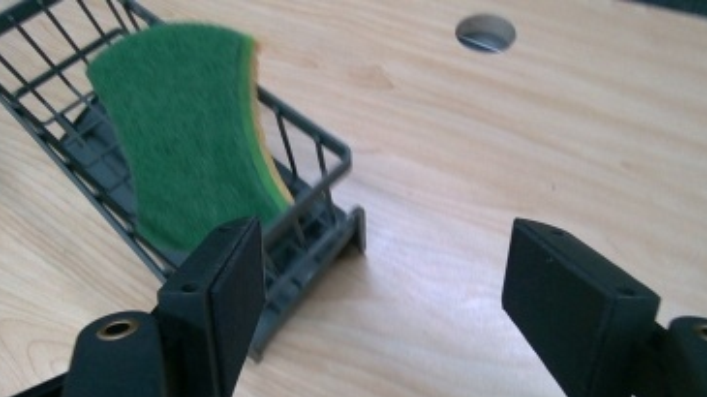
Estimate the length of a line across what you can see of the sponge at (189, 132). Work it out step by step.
True size ~ 6.5 cm
Edges: (125, 153), (256, 112)
Size in pixels = sqrt((256 - 125)**2 + (153 - 112)**2) = 137 px
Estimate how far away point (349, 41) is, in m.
0.361
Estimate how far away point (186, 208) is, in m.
0.195
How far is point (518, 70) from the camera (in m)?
0.331
